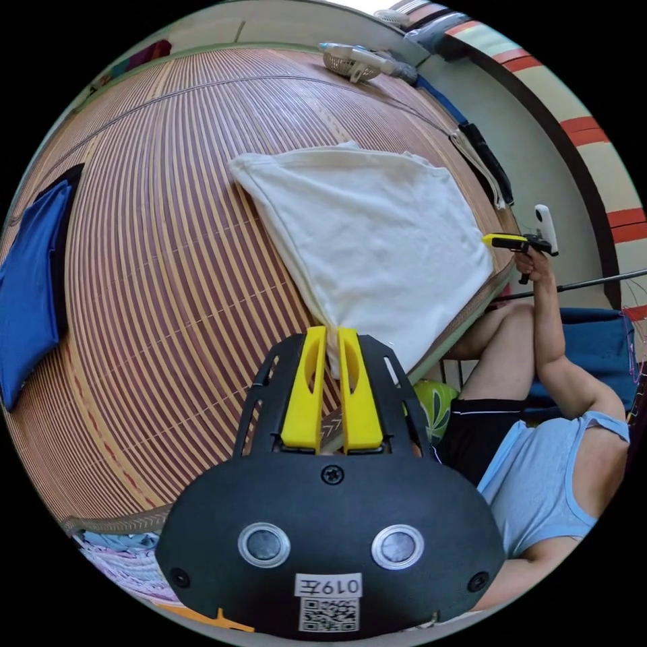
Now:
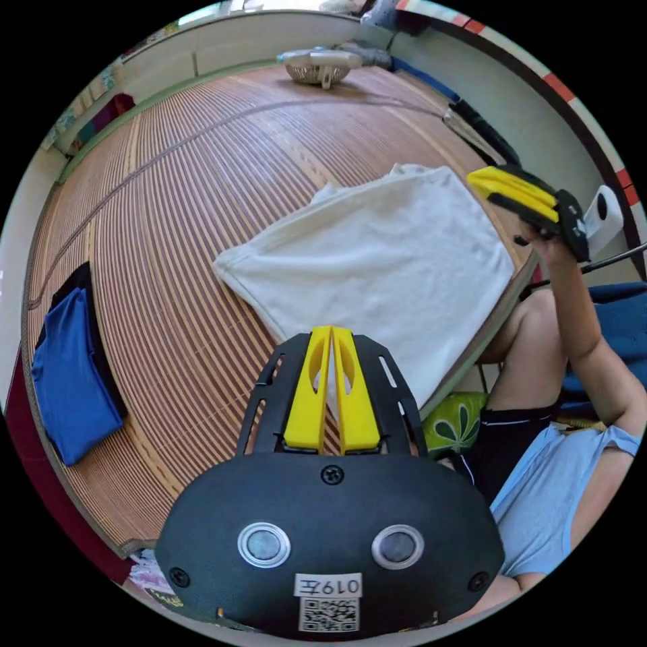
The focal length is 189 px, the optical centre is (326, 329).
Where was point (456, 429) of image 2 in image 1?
[430, 415]
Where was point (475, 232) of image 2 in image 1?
[464, 226]
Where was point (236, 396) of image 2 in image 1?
[212, 312]
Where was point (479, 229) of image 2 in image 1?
[468, 225]
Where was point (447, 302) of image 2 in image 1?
[438, 272]
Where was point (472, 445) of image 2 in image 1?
[443, 434]
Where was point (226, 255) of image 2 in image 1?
[246, 156]
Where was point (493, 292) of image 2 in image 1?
[475, 280]
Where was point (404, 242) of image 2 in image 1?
[407, 208]
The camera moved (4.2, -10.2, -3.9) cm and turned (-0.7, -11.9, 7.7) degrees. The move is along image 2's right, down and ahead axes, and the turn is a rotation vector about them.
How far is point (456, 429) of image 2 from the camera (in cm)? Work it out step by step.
Match in image 1: (430, 415)
Lens distortion: too large to triangulate
Estimated depth ≈ 47.9 cm
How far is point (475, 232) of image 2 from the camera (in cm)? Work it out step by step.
Match in image 1: (464, 226)
Lens distortion: too large to triangulate
Estimated depth ≈ 35.4 cm
